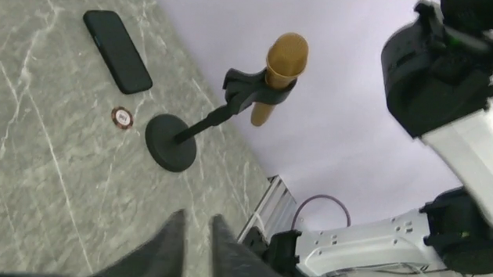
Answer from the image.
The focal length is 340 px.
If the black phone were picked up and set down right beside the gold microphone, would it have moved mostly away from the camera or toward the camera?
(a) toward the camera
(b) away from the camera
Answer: a
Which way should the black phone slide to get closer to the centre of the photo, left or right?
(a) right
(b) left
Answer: a
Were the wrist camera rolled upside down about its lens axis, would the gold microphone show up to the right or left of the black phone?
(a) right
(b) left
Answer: b
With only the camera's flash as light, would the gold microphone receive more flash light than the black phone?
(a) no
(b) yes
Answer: b
